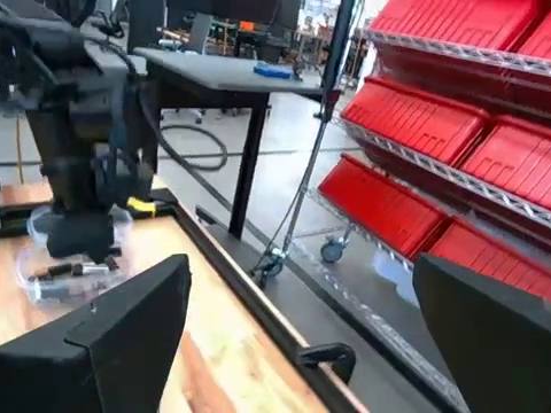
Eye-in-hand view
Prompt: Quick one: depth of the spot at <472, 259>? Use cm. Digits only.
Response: 119.1

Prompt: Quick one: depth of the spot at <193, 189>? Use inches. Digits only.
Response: 99.7

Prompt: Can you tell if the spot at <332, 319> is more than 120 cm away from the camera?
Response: yes

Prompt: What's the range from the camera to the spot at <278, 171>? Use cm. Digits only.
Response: 313.4

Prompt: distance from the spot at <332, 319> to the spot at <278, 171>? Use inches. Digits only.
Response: 65.2

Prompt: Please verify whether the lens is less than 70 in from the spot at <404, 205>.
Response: yes

